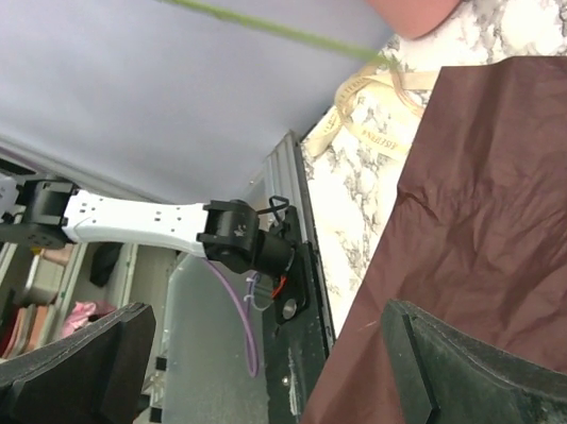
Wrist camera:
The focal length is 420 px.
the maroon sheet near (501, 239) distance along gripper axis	6.5 inches
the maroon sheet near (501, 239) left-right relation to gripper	Right
